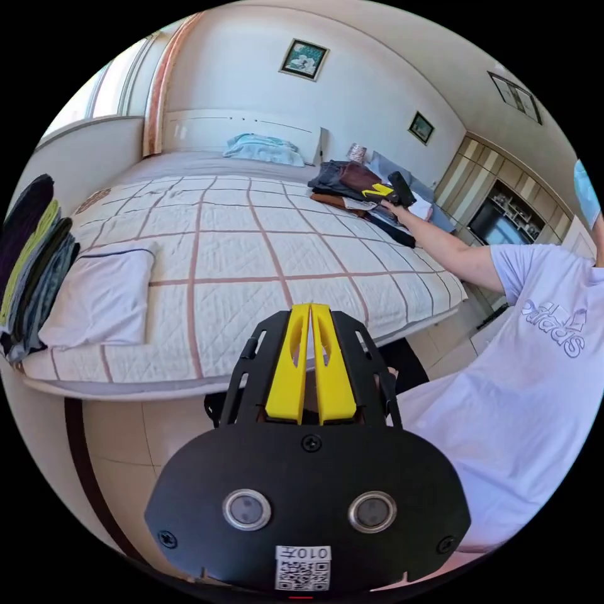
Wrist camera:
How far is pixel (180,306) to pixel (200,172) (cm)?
about 100.3 centimetres
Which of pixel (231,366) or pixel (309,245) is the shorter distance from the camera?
pixel (231,366)
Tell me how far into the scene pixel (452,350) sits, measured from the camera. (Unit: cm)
about 129.6 centimetres
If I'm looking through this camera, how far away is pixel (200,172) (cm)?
about 74.1 centimetres
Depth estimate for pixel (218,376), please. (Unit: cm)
about 27.3 centimetres
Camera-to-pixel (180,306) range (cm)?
about 26.0 centimetres
